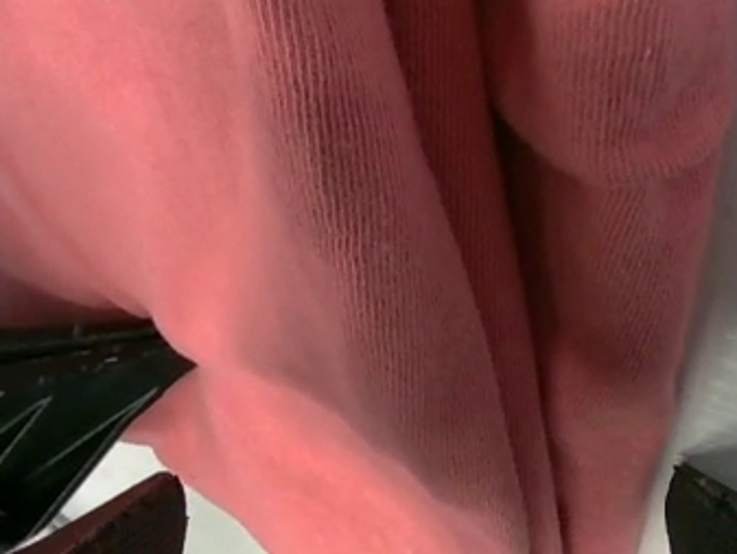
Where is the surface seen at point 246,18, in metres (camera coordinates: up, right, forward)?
(0.021, -0.010, 0.075)

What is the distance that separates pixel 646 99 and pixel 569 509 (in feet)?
0.24

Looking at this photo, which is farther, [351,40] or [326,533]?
[326,533]

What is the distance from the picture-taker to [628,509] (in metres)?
0.13

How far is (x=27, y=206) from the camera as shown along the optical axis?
0.18 metres

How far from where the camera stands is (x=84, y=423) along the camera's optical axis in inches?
8.87

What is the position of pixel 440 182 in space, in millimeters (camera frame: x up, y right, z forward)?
(10, 8, 92)

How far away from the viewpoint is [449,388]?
100 mm

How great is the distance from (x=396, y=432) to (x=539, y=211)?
32 millimetres

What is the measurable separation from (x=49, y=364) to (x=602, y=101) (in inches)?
6.60

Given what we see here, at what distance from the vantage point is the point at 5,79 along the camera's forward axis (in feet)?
0.47

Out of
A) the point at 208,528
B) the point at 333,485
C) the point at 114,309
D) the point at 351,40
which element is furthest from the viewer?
the point at 208,528

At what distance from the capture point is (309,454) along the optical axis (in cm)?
16.5

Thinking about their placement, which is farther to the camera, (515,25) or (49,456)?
(49,456)

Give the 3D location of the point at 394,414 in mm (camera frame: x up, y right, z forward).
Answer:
(-16, 3, 102)

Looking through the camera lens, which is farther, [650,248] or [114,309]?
[114,309]

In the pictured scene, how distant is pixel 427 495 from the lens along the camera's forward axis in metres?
0.12

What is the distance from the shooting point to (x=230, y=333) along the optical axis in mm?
144

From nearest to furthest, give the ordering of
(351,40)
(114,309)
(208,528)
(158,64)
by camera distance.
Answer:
(351,40) < (158,64) < (114,309) < (208,528)

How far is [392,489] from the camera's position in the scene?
13.5cm

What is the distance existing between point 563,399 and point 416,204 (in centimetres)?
4.2

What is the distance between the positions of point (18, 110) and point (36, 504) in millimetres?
127

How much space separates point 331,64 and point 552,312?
45mm
